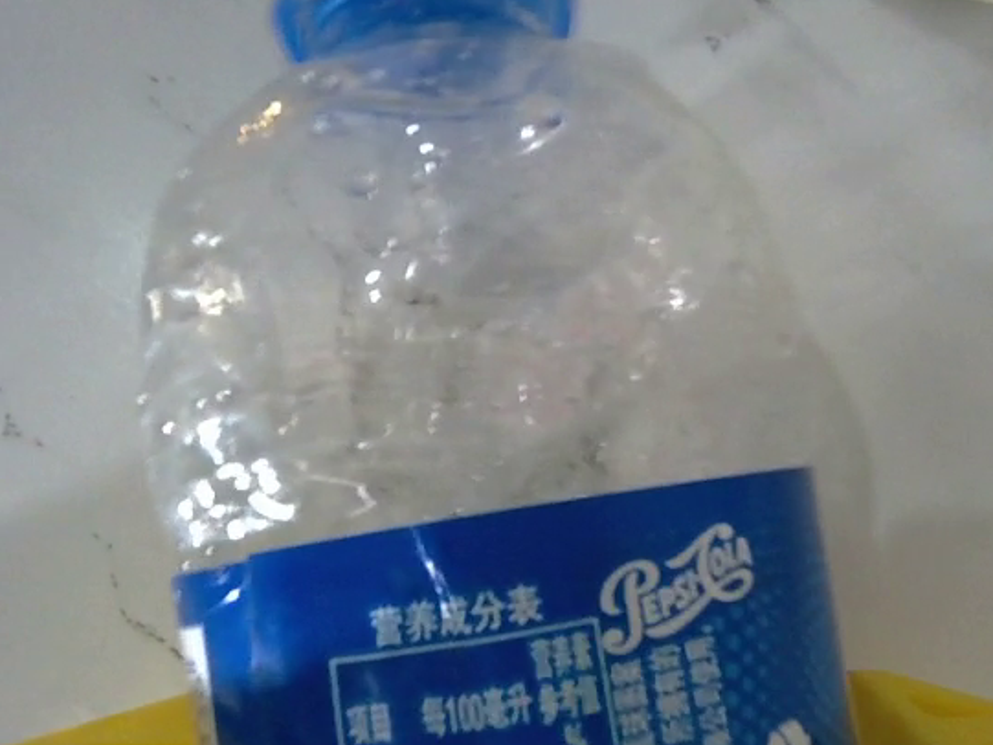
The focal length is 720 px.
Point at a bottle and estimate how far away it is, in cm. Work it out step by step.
Position in the image: (478, 415)
Opposite edges: (151, 475), (808, 390)
Size in pixels = √((808 - 151)² + (475 - 390)²) = 662 px
True size ≈ 9.1 cm
Depth = focal length × true size / size in pixels = 720 × 9.1 / 662 = 9.9 cm
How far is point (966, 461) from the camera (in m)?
0.101
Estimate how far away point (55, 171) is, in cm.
10.0
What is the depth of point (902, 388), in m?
0.101
